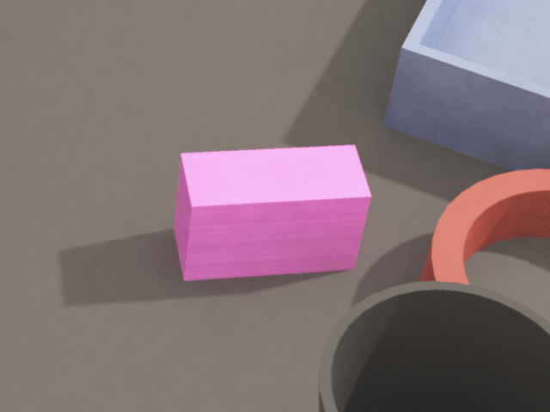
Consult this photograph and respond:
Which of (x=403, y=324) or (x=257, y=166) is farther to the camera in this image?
(x=257, y=166)

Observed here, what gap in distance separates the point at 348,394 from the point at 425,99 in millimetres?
171

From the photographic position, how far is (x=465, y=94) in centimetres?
52.1

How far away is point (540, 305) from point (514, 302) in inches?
4.41

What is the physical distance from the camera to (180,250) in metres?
0.48

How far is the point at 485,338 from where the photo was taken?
1.279 ft

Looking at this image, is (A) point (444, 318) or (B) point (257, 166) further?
(B) point (257, 166)

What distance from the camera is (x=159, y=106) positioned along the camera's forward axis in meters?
0.54

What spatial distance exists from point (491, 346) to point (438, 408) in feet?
0.10

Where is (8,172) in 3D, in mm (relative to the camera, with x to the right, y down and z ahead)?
(-94, -12, 505)

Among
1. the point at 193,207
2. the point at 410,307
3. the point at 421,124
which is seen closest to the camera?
the point at 410,307

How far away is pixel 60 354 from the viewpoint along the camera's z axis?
1.483 ft

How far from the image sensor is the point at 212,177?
464mm

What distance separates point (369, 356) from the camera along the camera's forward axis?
1.274 ft

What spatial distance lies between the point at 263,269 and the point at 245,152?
0.135 feet

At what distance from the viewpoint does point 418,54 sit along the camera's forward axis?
0.52 m

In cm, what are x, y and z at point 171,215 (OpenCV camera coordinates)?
(-3.6, 0.3, 50.0)
